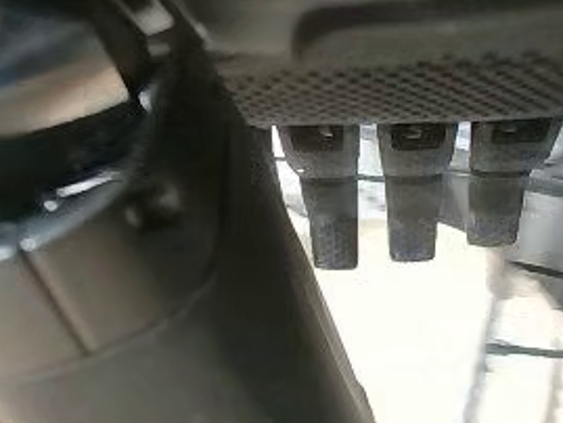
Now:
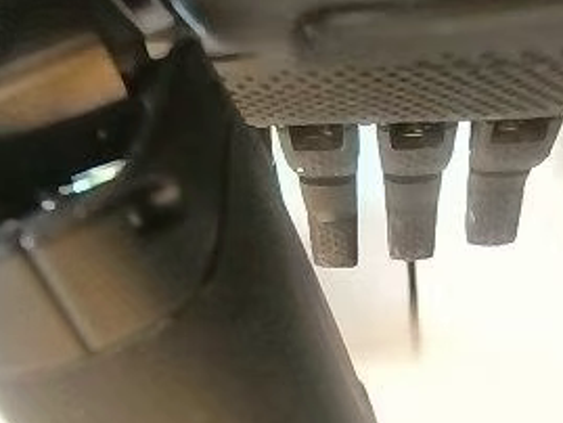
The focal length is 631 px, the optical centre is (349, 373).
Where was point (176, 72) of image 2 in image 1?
on the gripper
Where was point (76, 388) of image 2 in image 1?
on the gripper
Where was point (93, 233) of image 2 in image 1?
on the gripper
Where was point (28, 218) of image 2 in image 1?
on the gripper
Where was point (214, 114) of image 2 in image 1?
on the gripper
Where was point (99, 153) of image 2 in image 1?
on the gripper
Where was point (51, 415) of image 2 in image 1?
on the gripper
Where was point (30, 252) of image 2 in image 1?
on the gripper
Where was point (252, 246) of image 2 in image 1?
on the gripper
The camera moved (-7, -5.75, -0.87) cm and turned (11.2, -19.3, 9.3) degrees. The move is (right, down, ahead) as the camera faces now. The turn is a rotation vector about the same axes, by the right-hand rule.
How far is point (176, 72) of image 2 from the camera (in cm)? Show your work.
Same point in image 1: it moves with the camera, so can't triangulate
Depth by eye ≈ 5.2 cm
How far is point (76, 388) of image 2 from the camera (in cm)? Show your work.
Same point in image 1: it moves with the camera, so can't triangulate
Depth by eye ≈ 5.5 cm
